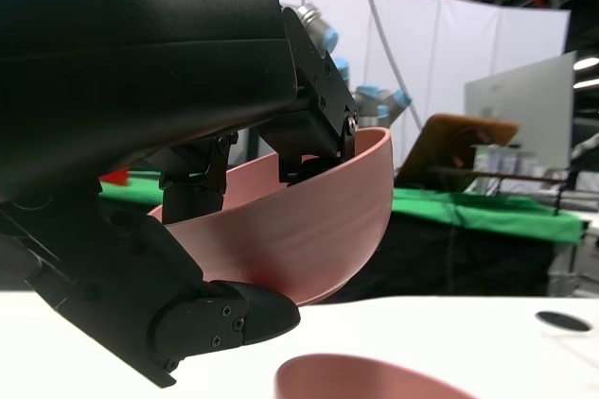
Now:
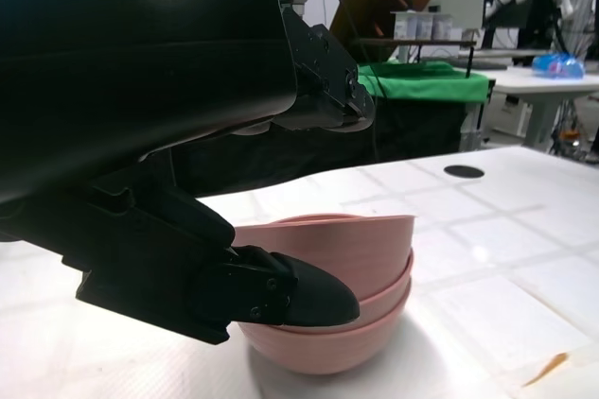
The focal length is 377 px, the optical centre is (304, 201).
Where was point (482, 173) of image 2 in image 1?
[586, 327]
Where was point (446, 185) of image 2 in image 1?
[541, 335]
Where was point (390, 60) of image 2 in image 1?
[467, 191]
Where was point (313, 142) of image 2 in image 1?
[382, 264]
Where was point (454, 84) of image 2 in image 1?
[541, 221]
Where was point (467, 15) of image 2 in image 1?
[554, 155]
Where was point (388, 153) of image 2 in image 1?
[463, 286]
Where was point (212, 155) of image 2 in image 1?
hidden
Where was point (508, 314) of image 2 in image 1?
out of view
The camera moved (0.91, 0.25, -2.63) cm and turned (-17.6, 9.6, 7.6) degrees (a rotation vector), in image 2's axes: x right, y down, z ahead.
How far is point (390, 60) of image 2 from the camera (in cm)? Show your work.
Match in image 1: (467, 191)
Lens distortion: small
Without the rotation = (467, 191) rotated by (17.6, -9.6, -7.6) degrees = (394, 56)
Shift in x = 394 − 390 = 4 px, too small to triangulate
Estimated depth ≈ 109.8 cm
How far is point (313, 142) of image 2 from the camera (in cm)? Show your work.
Match in image 1: (382, 264)
Lens distortion: small
Without the rotation = (382, 264) rotated by (17.6, -9.6, -7.6) degrees = (317, 141)
Shift in x = 317 − 313 = 4 px, too small to triangulate
Estimated depth ≈ 90.2 cm
